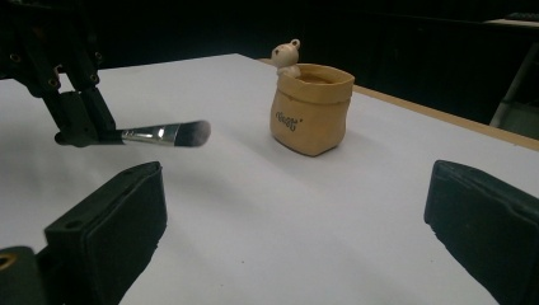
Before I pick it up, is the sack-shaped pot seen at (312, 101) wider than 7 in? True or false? False.
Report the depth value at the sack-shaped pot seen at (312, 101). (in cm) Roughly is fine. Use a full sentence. The depth of the sack-shaped pot seen at (312, 101) is 26 cm.
